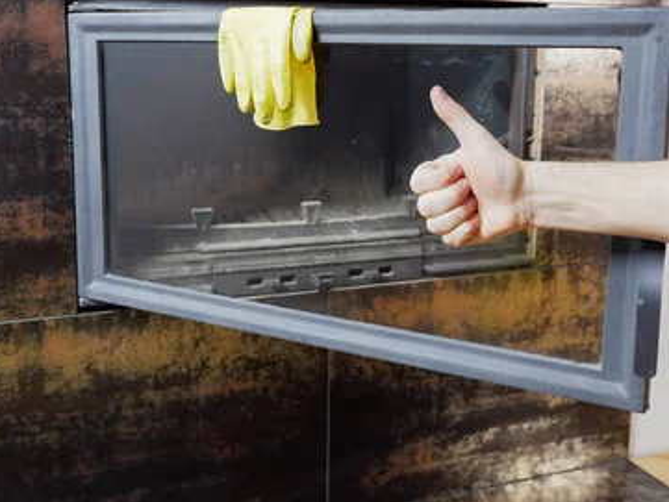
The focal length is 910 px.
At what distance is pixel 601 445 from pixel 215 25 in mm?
1222

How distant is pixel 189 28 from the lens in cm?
112

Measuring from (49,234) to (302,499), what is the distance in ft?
2.12

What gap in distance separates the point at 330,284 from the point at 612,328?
1.38 ft

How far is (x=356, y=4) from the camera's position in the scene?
1496mm

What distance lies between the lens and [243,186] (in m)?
1.26

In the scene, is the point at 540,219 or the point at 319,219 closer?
the point at 540,219

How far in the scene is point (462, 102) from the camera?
1.02 m

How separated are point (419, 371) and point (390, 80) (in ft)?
2.35

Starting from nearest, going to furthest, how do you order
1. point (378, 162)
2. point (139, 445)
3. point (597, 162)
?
point (597, 162)
point (378, 162)
point (139, 445)

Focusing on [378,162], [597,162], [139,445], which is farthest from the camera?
[139,445]

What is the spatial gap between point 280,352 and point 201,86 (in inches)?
21.0

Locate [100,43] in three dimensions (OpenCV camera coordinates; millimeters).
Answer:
(-324, -288, 1267)

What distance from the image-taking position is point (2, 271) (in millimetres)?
1368

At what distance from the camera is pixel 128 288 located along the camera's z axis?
1.29 meters

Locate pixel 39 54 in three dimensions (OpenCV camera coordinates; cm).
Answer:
(-43, -29, 133)

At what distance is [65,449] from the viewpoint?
145cm

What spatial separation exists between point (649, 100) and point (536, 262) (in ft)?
1.49

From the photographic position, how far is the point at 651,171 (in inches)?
34.0

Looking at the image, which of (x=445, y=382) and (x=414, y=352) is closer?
(x=414, y=352)

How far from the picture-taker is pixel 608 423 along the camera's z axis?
1.85 metres

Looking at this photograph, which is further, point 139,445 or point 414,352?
point 139,445

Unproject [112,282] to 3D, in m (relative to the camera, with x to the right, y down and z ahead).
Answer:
(-0.32, 0.05, 1.31)
